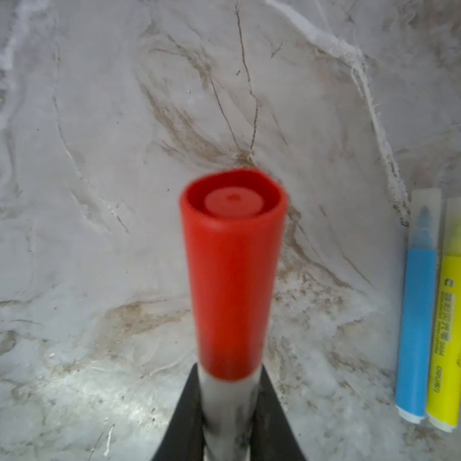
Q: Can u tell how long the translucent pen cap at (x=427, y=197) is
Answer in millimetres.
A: 36 mm
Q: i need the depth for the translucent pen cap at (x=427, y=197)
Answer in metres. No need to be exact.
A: 0.16 m
